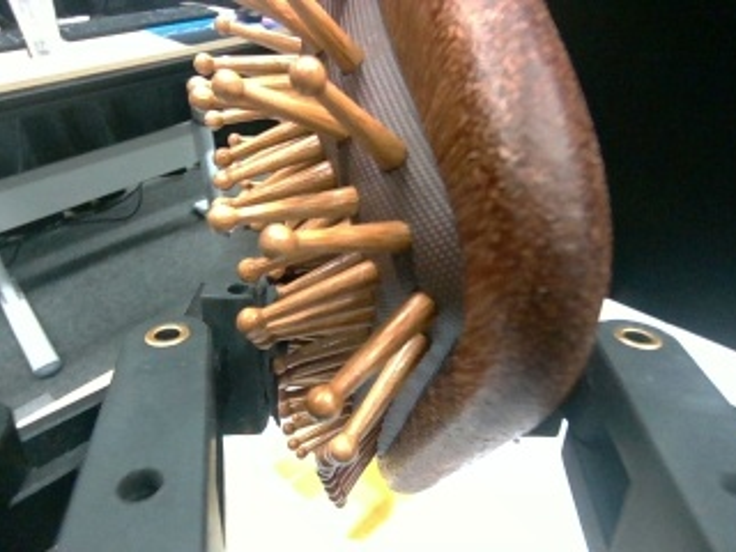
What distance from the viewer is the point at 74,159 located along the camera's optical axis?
141.6 cm

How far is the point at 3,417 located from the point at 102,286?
1687mm

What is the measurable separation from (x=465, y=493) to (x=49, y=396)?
1211 millimetres

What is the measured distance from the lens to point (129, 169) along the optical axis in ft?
5.062

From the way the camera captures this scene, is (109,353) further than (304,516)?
Yes

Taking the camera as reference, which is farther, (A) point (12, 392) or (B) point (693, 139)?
(A) point (12, 392)

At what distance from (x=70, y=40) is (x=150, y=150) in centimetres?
46.0

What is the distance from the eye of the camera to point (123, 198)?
1944mm

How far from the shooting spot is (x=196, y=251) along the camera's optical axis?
5.623ft

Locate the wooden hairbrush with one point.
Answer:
(493, 231)

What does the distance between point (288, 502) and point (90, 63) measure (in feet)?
3.203

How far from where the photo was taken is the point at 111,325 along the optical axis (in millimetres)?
1400

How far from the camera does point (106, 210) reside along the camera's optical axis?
6.292ft

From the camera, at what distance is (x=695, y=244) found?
1.596ft

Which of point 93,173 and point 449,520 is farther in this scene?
point 93,173

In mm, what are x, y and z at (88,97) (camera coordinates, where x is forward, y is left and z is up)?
(894, 523, 334)

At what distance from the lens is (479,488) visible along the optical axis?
353 mm

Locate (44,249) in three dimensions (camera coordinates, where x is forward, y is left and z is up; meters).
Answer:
(1.694, 1.151, 0.094)
